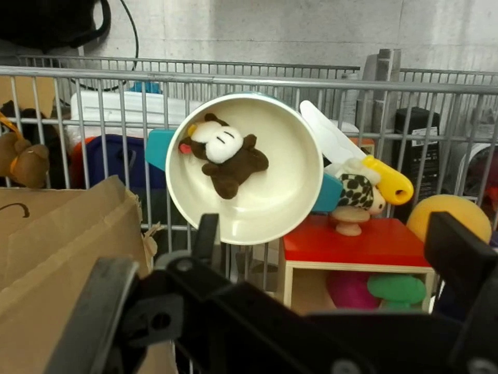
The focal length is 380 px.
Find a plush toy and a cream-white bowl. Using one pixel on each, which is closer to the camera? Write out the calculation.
Plush toy: at (214, 142), depth ≈ 31.2 cm
Cream-white bowl: at (270, 206), depth ≈ 34.9 cm
Compare the depths: 31.2 < 34.9
Answer: plush toy
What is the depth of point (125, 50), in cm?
104.8
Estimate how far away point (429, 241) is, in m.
0.16
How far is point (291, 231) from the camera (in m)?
0.33
